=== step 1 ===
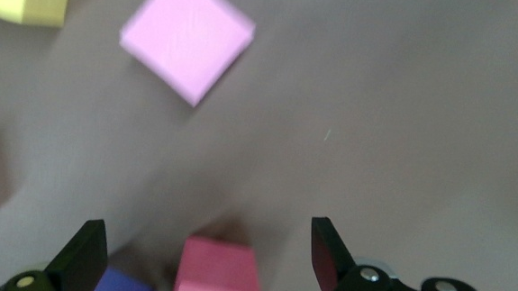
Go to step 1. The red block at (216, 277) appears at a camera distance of 26.3 cm.
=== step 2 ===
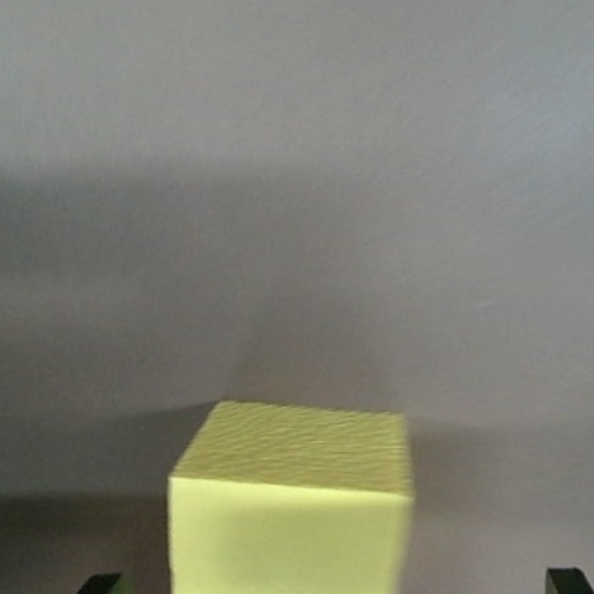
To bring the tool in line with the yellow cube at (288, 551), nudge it left.
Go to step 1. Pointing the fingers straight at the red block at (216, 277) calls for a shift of 0.0 cm to the right and 8.7 cm down.
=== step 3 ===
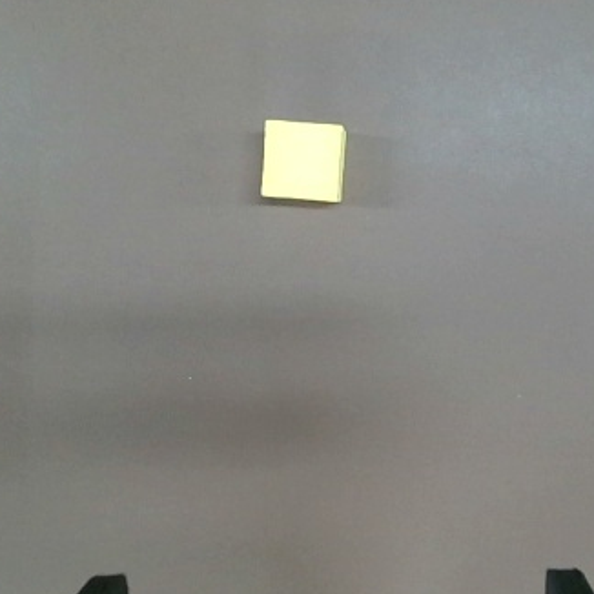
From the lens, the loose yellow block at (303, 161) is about 56.1 cm away.
